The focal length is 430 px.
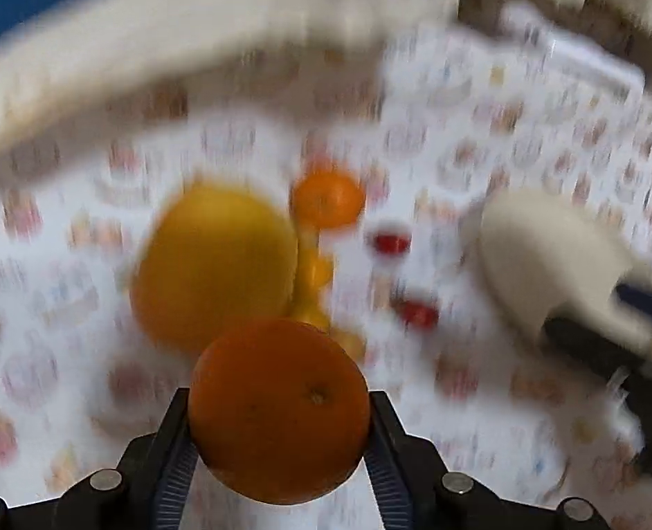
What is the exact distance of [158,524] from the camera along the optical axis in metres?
0.064

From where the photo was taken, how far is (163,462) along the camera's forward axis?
0.254 feet

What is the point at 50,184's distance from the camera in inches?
9.45

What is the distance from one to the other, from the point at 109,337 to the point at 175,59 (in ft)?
0.518

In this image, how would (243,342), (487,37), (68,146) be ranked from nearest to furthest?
(243,342), (68,146), (487,37)

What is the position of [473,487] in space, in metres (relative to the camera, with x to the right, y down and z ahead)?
(0.031, 0.043, 0.073)

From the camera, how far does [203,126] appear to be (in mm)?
256

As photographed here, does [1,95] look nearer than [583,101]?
Yes

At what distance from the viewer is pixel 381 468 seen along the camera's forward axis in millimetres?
93

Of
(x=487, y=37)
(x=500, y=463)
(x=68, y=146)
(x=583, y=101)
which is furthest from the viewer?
(x=583, y=101)

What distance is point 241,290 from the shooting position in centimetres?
18.2

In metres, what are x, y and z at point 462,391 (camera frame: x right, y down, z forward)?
(0.082, 0.073, 0.235)

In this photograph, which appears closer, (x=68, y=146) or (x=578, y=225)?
(x=68, y=146)

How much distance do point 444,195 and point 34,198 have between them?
1.057 ft

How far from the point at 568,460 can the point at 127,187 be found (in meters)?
0.339

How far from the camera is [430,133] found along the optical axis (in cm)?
31.5

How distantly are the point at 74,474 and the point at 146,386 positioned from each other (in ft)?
0.207

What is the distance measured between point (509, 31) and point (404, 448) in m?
0.351

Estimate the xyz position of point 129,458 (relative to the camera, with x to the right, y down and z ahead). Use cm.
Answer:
(-4.2, 4.2, 7.8)

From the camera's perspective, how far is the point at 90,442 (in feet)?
0.580

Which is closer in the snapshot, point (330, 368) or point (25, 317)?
point (330, 368)

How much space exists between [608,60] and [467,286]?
0.258 m

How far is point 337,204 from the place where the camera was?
280 mm
